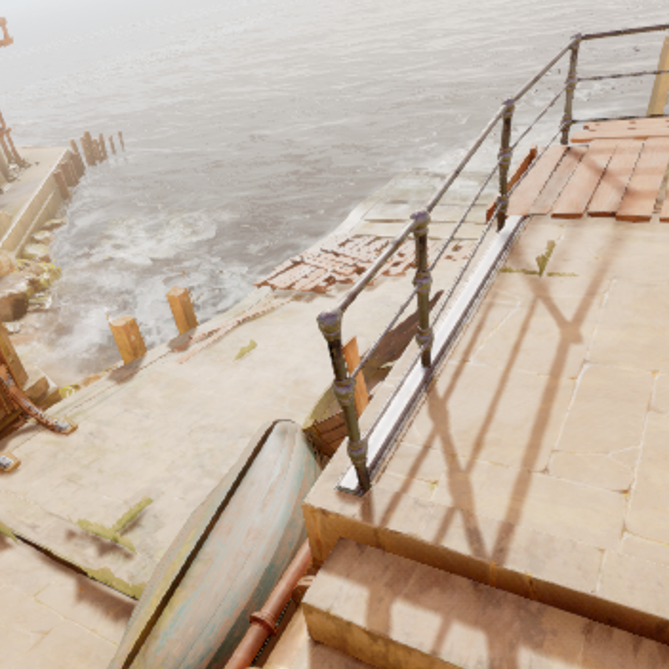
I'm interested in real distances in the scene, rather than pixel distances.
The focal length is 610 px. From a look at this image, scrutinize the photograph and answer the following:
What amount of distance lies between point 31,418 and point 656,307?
31.8 feet

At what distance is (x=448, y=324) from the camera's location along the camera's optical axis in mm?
4237

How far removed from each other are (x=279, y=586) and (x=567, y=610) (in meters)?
3.07

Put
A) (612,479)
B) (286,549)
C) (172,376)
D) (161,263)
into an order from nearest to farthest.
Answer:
(612,479) < (286,549) < (172,376) < (161,263)

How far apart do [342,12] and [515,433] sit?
88830mm

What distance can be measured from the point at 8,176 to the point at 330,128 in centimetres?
1805

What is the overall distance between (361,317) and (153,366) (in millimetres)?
4909

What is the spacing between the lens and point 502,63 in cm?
4340

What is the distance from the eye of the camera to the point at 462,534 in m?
2.79

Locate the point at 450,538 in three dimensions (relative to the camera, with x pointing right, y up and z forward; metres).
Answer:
(0.50, -0.93, 2.78)

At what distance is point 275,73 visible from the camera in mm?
55590

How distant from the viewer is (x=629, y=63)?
3806 cm

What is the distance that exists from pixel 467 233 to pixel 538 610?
18.2 metres

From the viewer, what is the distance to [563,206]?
18.3 ft

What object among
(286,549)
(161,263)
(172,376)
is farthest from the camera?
(161,263)

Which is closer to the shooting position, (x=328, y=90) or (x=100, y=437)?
(x=100, y=437)

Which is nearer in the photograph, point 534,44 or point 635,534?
point 635,534

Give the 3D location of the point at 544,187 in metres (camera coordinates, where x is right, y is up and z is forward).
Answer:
(1.78, 1.25, 6.05)

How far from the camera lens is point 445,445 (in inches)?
131

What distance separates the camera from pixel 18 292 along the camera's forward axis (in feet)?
63.4

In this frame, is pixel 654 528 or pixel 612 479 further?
pixel 612 479

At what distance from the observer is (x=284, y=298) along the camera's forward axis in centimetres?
1599

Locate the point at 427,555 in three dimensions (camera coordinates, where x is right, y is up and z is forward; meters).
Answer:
(0.41, -1.02, 2.82)
